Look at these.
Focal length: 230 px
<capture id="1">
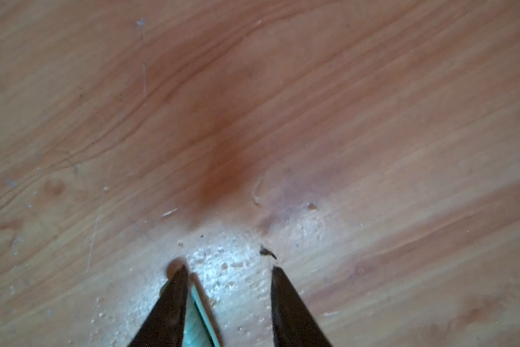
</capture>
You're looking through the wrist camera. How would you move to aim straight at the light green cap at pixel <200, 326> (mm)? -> Left by 15 millimeters / down by 46 millimeters
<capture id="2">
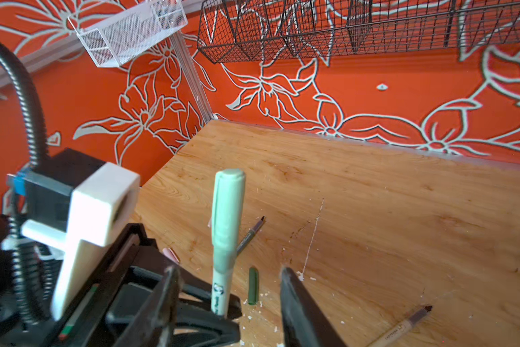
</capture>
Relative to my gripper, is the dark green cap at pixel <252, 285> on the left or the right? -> Right
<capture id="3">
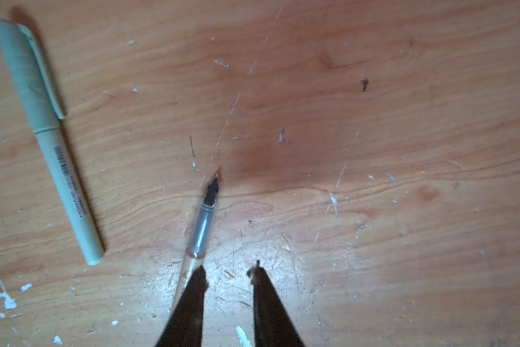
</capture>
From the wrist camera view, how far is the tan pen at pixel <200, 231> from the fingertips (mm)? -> 36 millimeters
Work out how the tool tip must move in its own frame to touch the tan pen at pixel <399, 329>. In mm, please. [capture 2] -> Right by 236 millimeters / down by 258 millimeters / forward by 110 millimeters
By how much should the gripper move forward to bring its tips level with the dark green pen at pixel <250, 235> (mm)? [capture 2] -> 299 millimeters
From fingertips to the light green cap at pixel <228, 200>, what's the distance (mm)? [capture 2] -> 31 millimeters
